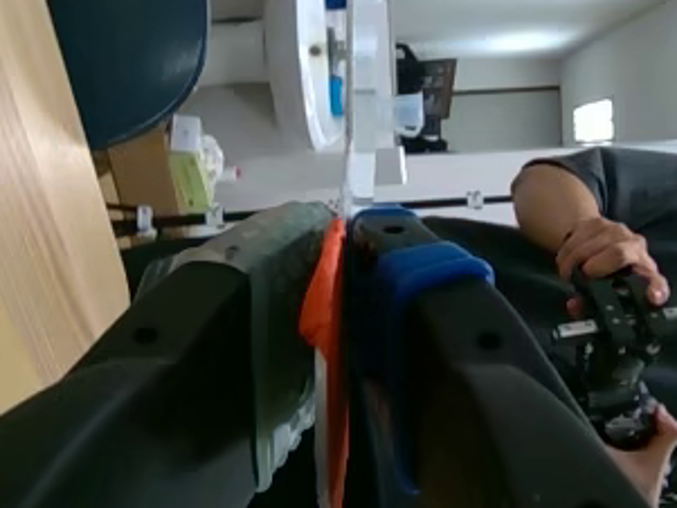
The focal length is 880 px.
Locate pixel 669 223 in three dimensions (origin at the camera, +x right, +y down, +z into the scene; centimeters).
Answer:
(39.9, -3.6, 103.1)

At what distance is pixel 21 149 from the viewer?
0.453m

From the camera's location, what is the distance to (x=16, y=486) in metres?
0.068

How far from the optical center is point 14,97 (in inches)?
17.56

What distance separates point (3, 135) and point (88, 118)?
115mm

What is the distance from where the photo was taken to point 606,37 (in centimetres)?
297.2

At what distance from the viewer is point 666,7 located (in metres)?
2.566

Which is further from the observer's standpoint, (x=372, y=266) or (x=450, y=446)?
(x=372, y=266)

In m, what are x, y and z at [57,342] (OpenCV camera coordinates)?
(-0.150, 0.047, 0.493)

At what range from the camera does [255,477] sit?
0.365 ft

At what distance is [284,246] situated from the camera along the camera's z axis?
11.3 centimetres

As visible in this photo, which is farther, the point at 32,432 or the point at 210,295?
the point at 210,295

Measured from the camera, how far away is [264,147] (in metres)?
2.502

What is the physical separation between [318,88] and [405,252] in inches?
90.83

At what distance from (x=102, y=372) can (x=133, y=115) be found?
504mm

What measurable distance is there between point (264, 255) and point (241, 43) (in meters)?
2.366

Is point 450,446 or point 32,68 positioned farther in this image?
point 32,68

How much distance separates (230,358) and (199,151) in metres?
2.091

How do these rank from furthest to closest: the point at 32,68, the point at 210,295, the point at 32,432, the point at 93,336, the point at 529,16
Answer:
the point at 529,16
the point at 93,336
the point at 32,68
the point at 210,295
the point at 32,432

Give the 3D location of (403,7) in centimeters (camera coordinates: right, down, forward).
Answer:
(21.5, -80.9, 285.9)

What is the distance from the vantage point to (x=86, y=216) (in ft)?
1.770

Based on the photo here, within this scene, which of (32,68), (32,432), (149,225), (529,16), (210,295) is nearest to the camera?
(32,432)
